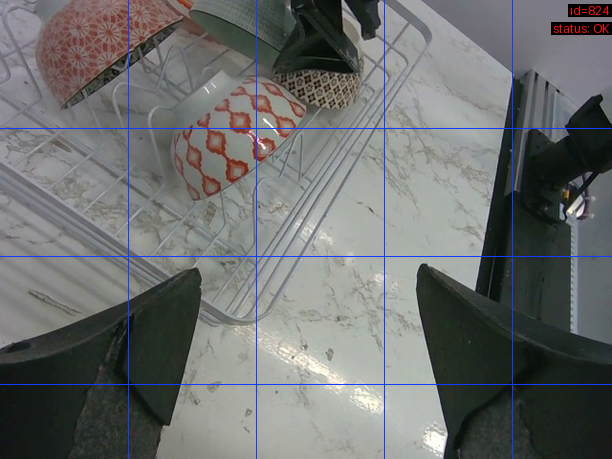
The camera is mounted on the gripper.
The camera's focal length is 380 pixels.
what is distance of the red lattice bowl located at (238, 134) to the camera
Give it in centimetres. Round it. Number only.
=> 25
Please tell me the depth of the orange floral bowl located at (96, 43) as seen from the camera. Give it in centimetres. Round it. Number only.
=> 24
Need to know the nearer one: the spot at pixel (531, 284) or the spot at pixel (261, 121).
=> spot at pixel (261, 121)
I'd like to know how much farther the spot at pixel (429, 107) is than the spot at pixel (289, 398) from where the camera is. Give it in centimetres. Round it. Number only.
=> 26
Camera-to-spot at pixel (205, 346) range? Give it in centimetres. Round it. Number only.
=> 30
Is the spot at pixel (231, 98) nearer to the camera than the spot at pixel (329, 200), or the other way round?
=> spot at pixel (231, 98)
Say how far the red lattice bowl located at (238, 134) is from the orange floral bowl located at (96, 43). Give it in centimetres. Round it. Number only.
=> 11
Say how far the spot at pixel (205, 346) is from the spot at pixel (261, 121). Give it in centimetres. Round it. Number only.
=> 18
